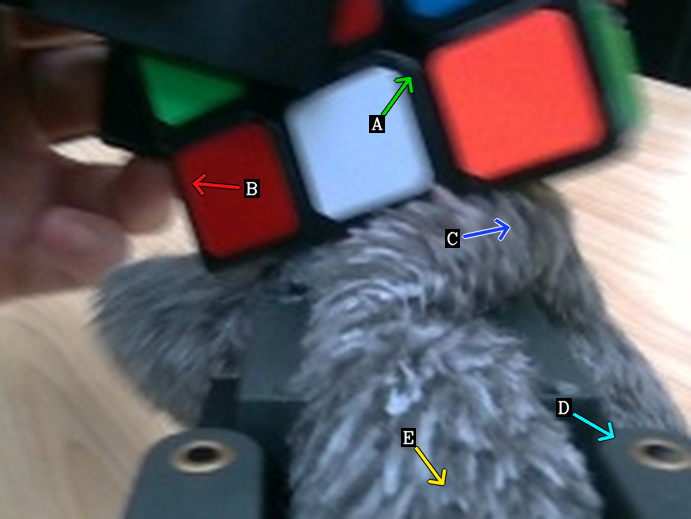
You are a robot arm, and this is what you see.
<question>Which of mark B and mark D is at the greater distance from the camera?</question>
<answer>Mark B.</answer>
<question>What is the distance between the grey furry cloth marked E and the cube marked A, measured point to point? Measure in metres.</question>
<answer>Around 0.043 m.</answer>
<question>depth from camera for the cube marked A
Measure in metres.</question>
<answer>Around 0.081 m.</answer>
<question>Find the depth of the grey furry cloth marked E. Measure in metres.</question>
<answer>Around 0.064 m.</answer>
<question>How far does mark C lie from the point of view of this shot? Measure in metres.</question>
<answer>Around 0.084 m.</answer>
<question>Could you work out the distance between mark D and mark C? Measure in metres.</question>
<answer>Around 0.025 m.</answer>
